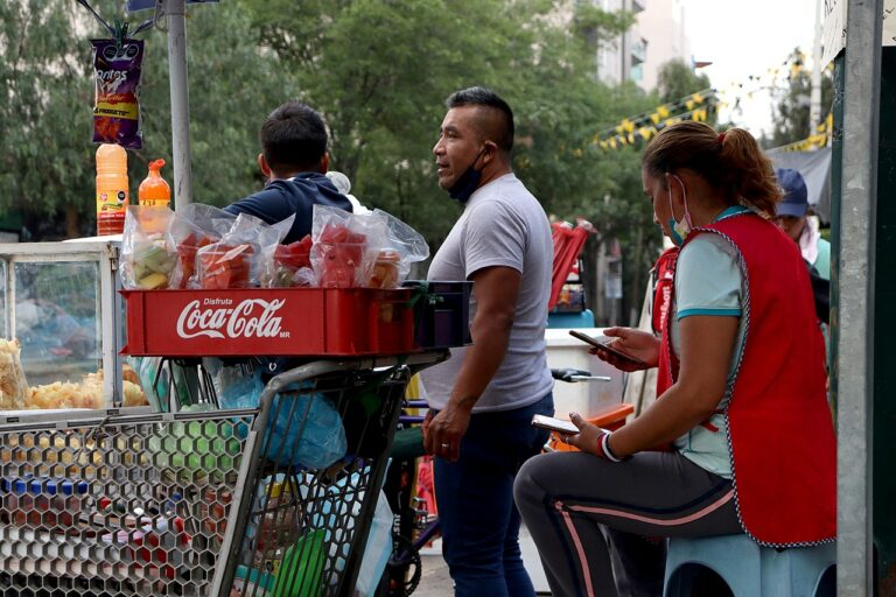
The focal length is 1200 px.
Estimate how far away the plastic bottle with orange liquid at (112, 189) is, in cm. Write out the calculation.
Opposite edges: (111, 143), (113, 235)
Physical span ~ 33.7 cm
Span in the image = sqrt((113 - 111)**2 + (235 - 143)**2) = 92 px
Distance = focal length * physical span / span in the image = 1200 * 33.7 / 92 = 439.6 cm
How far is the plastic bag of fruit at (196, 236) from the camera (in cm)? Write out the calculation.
Opposite edges: (221, 209), (173, 287)
Physical span ~ 21.0 cm
Span in the image = sqrt((221 - 173)**2 + (287 - 209)**2) = 92 px
Distance = focal length * physical span / span in the image = 1200 * 21.0 / 92 = 273.9 cm
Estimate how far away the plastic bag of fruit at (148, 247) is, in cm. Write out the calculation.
Opposite edges: (148, 206), (148, 290)
Physical span ~ 18.7 cm
Span in the image = 290 - 206 = 84 px
Distance = focal length * physical span / span in the image = 1200 * 18.7 / 84 = 267.1 cm
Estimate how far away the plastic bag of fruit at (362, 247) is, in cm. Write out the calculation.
Opposite edges: (310, 248), (429, 248)
Physical span ~ 26.4 cm
Span in the image = 429 - 310 = 119 px
Distance = focal length * physical span / span in the image = 1200 * 26.4 / 119 = 266.2 cm
